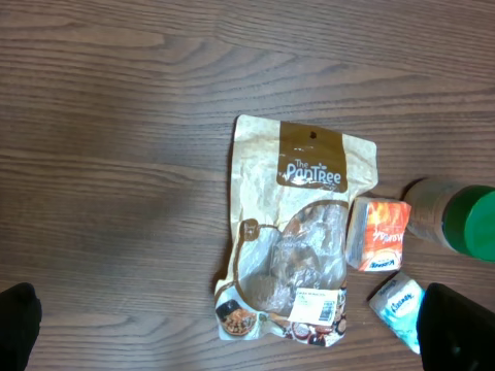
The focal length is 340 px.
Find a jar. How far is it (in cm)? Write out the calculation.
Location: (472, 217)
Edges: (459, 253), (473, 185)
Span in the image = √((473 - 459)² + (253 - 185)²) = 69 px
Physical span ≈ 6.3 cm
Distance = focal length × physical span / span in the image = 340 × 6.3 / 69 = 31.0 cm
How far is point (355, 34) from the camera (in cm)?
33.6
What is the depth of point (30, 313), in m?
0.086
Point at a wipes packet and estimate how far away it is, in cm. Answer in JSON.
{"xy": [395, 303], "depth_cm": 35.6}
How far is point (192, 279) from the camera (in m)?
0.351
